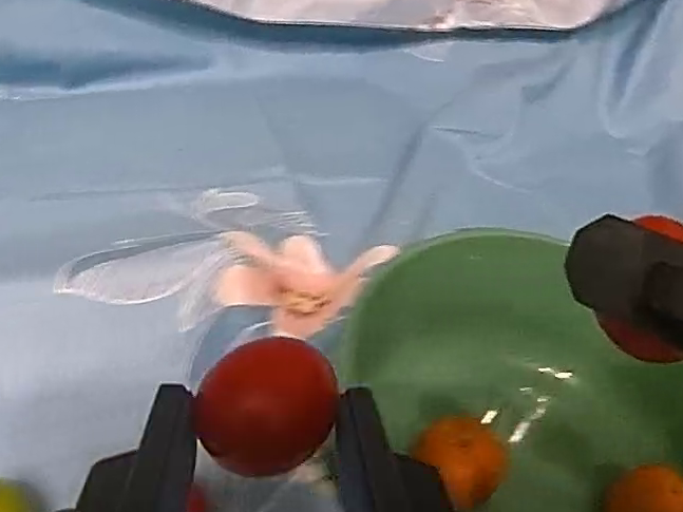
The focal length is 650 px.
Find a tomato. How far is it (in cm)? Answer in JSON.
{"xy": [268, 399], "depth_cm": 11.2}
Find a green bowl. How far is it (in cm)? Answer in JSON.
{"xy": [473, 322], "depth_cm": 31.0}
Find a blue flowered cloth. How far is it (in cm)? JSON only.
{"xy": [69, 185], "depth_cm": 42.4}
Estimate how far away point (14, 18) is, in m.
0.49
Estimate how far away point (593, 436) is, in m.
0.30
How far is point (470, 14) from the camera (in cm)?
58.8
